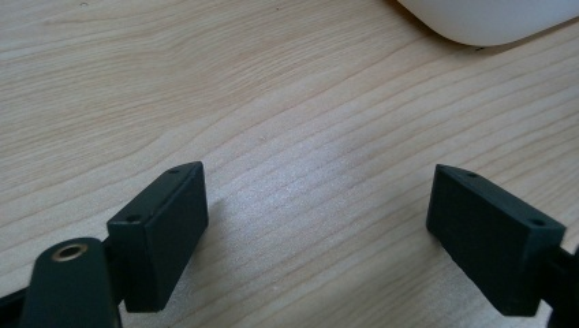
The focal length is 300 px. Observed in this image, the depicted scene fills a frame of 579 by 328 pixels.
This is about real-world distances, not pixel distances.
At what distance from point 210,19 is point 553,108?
0.167 metres

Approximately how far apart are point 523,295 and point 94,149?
0.463ft

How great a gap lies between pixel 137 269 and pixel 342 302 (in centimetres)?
6.1

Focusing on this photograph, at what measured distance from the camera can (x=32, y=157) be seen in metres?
0.114

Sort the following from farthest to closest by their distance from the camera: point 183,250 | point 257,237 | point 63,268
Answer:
point 257,237 → point 183,250 → point 63,268

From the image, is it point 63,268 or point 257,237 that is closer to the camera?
point 63,268

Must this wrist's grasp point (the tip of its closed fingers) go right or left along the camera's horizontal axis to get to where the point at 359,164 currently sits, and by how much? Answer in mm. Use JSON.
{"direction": "right", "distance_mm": 18}

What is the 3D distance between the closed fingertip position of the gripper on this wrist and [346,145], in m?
0.021

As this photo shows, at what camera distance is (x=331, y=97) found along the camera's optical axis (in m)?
0.130

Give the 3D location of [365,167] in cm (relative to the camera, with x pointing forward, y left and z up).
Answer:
(11.5, -2.9, -0.1)

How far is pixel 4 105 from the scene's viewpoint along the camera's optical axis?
0.126 metres

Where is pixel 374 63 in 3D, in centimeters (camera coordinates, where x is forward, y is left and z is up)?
(14.0, -4.0, 4.8)

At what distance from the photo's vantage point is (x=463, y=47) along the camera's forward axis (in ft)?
0.480

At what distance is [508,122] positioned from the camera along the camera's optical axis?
0.126m

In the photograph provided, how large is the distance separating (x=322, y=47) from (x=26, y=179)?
13.6cm

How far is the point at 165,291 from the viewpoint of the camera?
0.068 m

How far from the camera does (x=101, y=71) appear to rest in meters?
0.136

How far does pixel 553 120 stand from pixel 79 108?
20.3 cm

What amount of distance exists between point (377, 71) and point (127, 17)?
0.131 meters

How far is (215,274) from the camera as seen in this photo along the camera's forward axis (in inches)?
3.79

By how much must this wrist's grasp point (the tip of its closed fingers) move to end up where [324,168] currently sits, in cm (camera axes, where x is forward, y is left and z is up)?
(0.1, -0.4, 0.6)

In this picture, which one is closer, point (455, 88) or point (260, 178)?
point (260, 178)

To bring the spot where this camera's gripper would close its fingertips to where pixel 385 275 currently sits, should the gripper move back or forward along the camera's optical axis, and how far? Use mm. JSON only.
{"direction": "back", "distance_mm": 17}

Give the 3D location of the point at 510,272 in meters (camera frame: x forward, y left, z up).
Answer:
(0.061, -0.046, -0.022)

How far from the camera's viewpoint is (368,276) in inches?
3.79

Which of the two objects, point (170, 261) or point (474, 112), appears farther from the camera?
point (474, 112)

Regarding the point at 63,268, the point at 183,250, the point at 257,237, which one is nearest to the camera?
the point at 63,268
